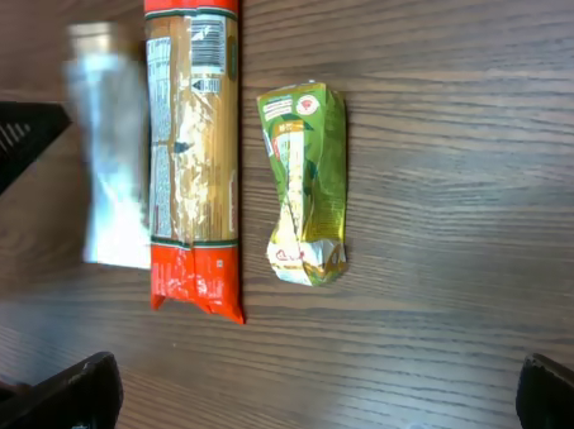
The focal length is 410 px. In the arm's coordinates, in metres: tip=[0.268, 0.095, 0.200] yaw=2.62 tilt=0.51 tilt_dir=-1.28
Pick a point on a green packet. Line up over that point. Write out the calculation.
Green packet: pixel (302, 109)
Where the gripper would land: (431, 252)
Offset right in the image ≈ -0.081 m
Offset up in the image ≈ 0.097 m
Image right, in the arm's axes = (cos(yaw), sin(yaw)) = (cos(2.62), sin(2.62)) = (-0.867, 0.498)
Image up, in the arm's axes = (-sin(yaw), cos(yaw)) = (-0.498, -0.867)
Move = offset right × image right + offset up × image up = -0.081 × (-0.867, 0.498) + 0.097 × (-0.498, -0.867) = (0.022, -0.124) m
Goal = tip + move = (0.268, 0.095) + (0.022, -0.124) = (0.290, -0.029) m
Length of the move = √(0.022² + (-0.124)²) = 0.126 m
Lined up before moving (within 0.02 m)? 0.126 ≥ 0.02, so no
